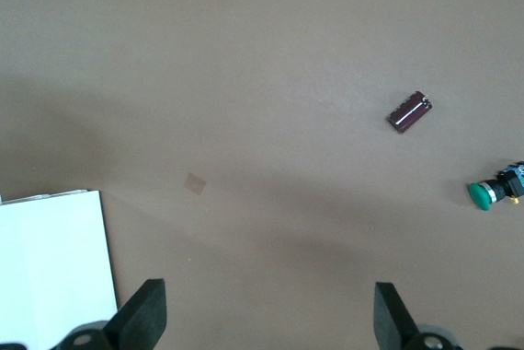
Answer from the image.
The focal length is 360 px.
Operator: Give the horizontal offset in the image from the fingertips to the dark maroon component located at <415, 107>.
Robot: 6.5 inches to the right.
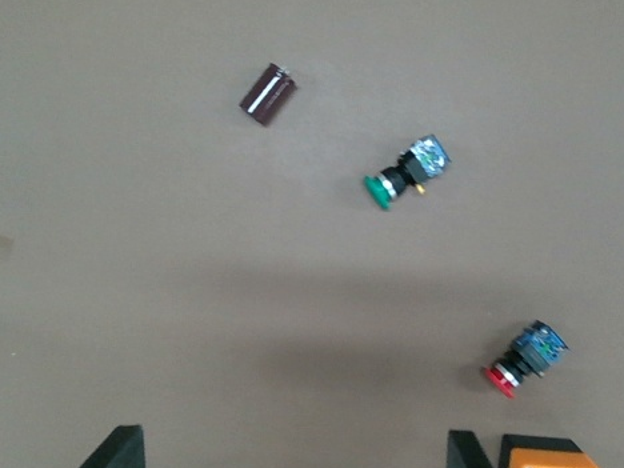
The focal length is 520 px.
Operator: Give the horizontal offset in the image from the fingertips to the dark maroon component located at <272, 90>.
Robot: 1.7 inches to the left.
